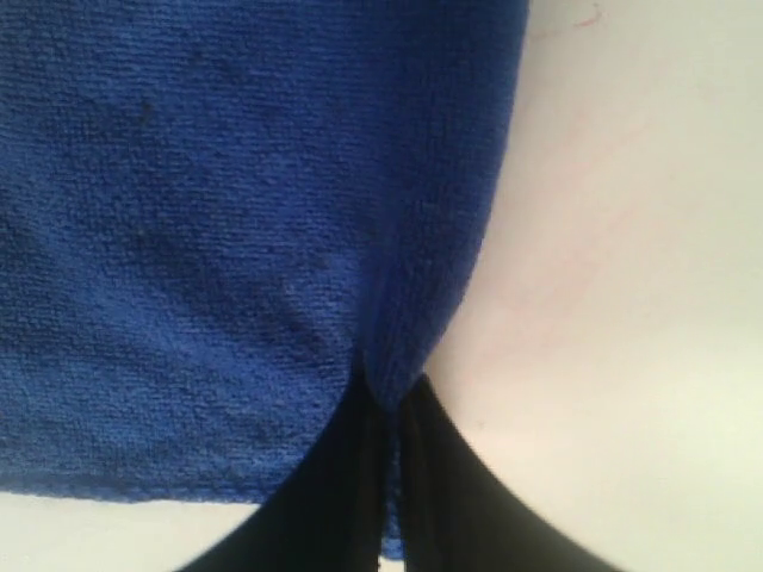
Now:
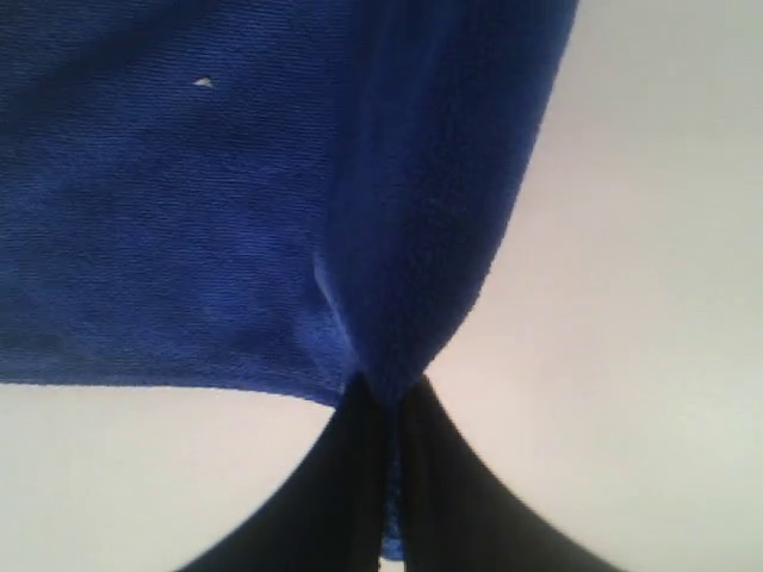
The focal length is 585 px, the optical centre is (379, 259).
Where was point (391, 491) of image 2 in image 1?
on the gripper
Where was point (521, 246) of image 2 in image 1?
[655, 296]
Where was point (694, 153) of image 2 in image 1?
out of view
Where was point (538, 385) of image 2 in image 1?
[673, 515]
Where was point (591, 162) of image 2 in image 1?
out of view
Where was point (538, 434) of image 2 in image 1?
out of view
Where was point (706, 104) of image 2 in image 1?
out of view
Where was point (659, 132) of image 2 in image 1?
out of view
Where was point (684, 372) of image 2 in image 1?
out of view
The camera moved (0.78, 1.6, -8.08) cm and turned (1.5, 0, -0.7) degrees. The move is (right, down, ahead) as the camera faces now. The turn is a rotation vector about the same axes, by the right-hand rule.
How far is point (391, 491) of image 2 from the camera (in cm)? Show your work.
Match in image 1: it moves with the camera, so can't triangulate
Estimated depth: about 10.2 cm
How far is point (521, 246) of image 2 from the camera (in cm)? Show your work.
Match in image 1: (655, 296)
Lens distortion: small
Without the rotation = (655, 296) rotated by (-1.5, 0, 0.7) degrees = (655, 315)
Disparity in x = 655 - 521 = 134 px
Pixels from centre = 655 - 379 = 276 px
Depth = (focal length * move right - pixels from centre * move ahead) / disparity = (585 * 0.78 - 276 * (-8.08)) / 134 = (456.3 - (-2230.08)) / 134 = 2686.38 / 134 = 20.0 cm
